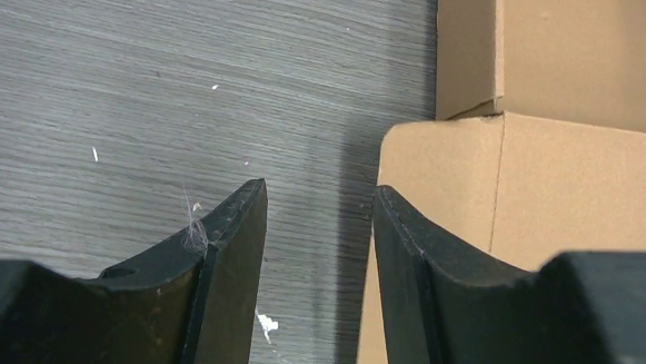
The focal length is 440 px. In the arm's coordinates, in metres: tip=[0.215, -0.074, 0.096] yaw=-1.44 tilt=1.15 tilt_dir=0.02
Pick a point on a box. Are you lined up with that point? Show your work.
Box: pixel (557, 3)
Going straight down, the gripper lands at: (277, 210)
Error right in the image ≈ 0.193 m
Error up in the image ≈ 0.149 m
Image right, in the arm's axes = (cos(yaw), sin(yaw)) = (cos(-1.44), sin(-1.44)) = (0.130, -0.991)
Image up, in the arm's axes = (-sin(yaw), cos(yaw)) = (0.991, 0.130)
Move = error right × image right + error up × image up = 0.193 × (0.130, -0.991) + 0.149 × (0.991, 0.130) = (0.173, -0.172) m
Goal = tip + move = (0.215, -0.074) + (0.173, -0.172) = (0.388, -0.246) m
Distance to move = √(0.173² + (-0.172)²) = 0.244 m
Lined up (within 0.02 m)? 0.244 ≥ 0.02, so no
